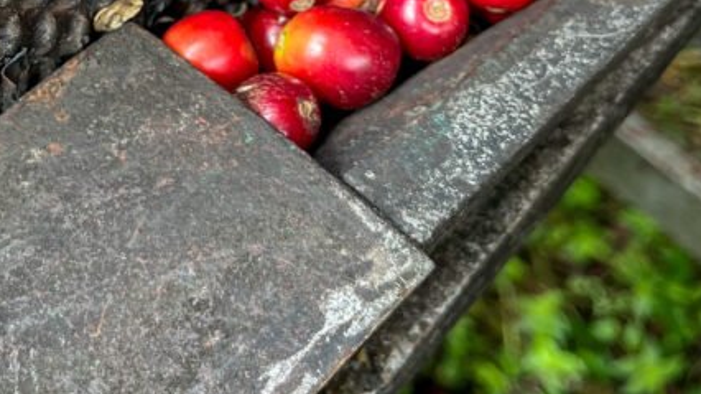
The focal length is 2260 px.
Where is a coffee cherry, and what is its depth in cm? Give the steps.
Location: (341, 55)
Edges: (278, 38), (397, 71)
Size in the image = √((397 - 278)² + (71 - 38)²) = 123 px
Real size ≈ 1.6 cm
Distance = focal length · real size / size in the image = 2260 · 1.6 / 123 = 29.4 cm
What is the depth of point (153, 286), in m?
0.26
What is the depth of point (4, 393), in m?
0.26
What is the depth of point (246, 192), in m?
0.27
